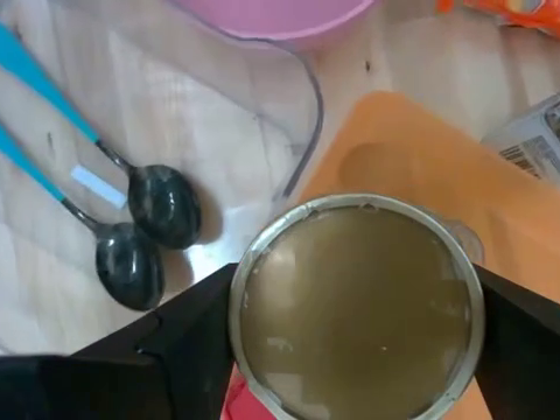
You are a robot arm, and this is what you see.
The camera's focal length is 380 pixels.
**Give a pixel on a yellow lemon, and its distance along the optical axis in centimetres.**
no yellow lemon in this image

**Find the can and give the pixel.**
(x=356, y=306)

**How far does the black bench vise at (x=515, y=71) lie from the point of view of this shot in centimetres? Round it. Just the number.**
can't see any black bench vise

